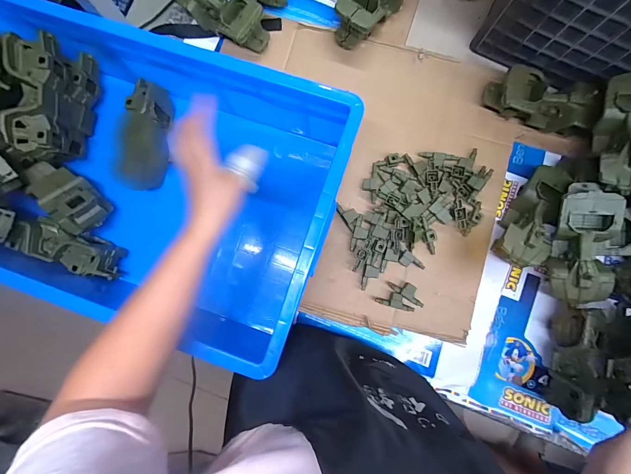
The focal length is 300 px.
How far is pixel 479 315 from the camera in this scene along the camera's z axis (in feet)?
1.733

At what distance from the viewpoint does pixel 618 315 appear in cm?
48.9

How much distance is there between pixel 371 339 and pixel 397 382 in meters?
0.164

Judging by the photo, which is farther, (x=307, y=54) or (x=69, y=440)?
(x=307, y=54)

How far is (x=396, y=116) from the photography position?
571mm

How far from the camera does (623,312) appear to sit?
0.500m

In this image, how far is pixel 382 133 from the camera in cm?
56.8

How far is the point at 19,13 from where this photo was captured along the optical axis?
0.477 meters

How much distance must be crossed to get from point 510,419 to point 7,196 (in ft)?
2.992

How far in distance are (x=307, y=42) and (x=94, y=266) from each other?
55.5 cm

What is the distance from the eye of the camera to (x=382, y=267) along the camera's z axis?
20.87 inches

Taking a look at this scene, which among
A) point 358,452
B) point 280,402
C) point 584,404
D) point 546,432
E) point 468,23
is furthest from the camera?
point 468,23

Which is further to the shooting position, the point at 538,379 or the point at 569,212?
the point at 538,379

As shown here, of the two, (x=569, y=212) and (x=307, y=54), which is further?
(x=307, y=54)

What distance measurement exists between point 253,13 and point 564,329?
74.7cm

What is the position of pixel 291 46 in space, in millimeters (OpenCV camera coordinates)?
(-46, -370, 583)

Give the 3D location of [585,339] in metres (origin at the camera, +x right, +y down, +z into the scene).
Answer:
(0.408, 0.155, 0.452)

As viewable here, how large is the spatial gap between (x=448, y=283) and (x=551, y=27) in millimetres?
433

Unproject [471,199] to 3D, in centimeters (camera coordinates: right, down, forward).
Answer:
(27.2, -6.5, 52.2)

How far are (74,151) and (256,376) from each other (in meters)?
0.508

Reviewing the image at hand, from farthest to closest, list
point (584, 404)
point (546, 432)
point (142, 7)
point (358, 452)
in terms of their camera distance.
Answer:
point (142, 7) > point (546, 432) > point (584, 404) > point (358, 452)

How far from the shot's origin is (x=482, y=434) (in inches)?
46.48

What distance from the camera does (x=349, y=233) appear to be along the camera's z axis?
532 mm
